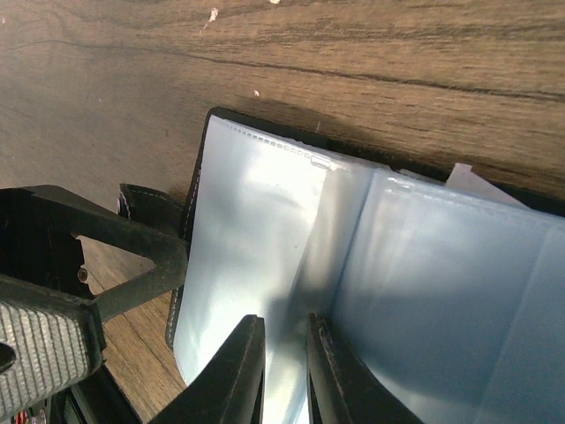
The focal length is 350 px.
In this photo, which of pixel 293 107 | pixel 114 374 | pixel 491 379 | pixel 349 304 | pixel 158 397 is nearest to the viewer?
pixel 491 379

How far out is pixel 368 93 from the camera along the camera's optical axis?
0.294ft

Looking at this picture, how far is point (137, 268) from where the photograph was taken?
0.586 feet

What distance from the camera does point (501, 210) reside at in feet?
0.21

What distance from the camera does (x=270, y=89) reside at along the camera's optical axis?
4.43 inches

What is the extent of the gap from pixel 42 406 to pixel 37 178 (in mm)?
185

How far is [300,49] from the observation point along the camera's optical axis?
0.341 feet

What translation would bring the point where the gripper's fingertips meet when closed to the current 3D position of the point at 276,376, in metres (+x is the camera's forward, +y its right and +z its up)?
(0.004, -0.003, -0.013)

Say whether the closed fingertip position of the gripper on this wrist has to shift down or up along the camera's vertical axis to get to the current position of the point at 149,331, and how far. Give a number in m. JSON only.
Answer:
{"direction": "down", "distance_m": 0.025}

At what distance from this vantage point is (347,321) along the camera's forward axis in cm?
8.5

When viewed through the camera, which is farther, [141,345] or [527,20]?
[141,345]

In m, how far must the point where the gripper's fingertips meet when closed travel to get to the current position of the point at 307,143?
0.06

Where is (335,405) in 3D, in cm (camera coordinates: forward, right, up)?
(5.8, 0.9, -3.3)

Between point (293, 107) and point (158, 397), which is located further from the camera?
point (158, 397)

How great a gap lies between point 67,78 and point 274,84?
0.21 metres

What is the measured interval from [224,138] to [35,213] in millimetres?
84

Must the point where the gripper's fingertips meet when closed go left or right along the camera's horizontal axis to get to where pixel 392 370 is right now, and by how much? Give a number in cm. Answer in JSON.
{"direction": "right", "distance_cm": 2.3}

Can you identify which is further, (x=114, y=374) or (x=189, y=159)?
(x=114, y=374)

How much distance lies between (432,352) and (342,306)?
0.076 ft

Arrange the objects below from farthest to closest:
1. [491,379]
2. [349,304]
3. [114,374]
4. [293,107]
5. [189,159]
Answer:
[114,374], [189,159], [293,107], [349,304], [491,379]

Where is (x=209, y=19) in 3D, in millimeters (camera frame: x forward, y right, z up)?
(133, -28, 75)

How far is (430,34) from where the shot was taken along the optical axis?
0.08 meters

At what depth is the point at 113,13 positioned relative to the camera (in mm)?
192

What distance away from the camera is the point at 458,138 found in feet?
0.25

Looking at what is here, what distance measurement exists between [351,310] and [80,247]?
0.13 metres

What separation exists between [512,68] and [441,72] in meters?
0.01

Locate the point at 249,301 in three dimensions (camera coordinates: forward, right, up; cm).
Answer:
(10.5, -1.0, -2.7)
